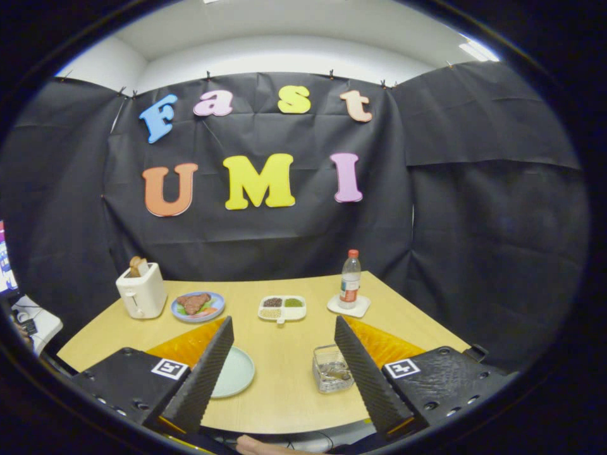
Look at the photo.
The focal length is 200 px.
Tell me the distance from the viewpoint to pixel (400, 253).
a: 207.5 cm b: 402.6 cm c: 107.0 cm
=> c
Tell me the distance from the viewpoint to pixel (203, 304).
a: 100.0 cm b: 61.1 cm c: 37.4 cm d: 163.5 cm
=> b
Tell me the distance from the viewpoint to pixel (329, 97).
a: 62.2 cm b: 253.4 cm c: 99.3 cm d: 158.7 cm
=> c
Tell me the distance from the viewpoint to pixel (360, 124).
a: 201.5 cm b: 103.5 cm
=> b
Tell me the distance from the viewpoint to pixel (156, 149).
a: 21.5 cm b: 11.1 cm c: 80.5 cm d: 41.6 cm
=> c
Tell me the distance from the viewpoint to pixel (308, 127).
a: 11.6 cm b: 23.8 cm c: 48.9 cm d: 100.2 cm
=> d
